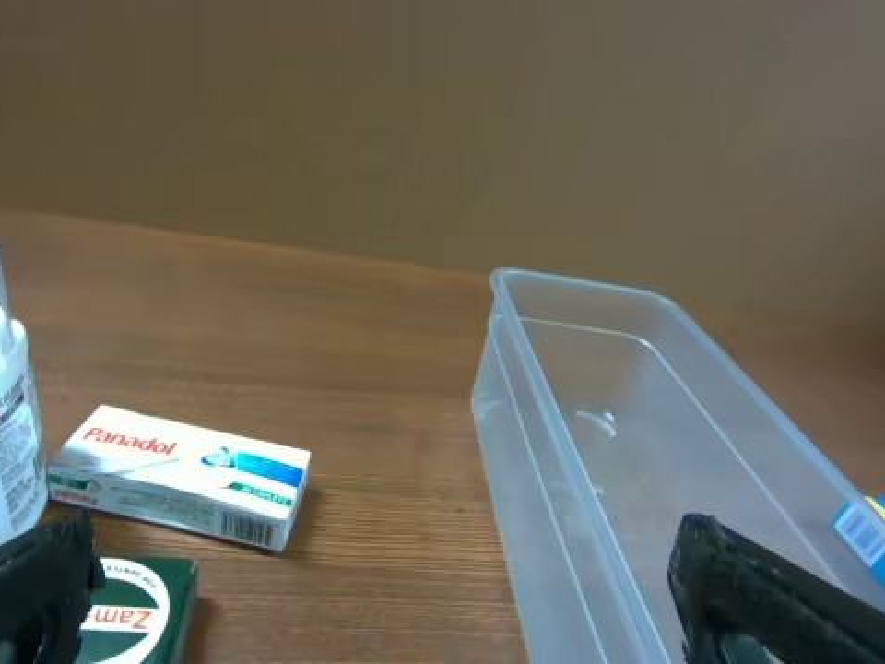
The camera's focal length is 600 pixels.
Query: Suppose the picture is rotated 270 degrees counterclockwise. Is the green box near (135, 609) then in the top or bottom half?
Result: top
Query: To lose sight of the green box near (135, 609) as quickly as possible by panning, which way should the camera go, left or right?
Result: right
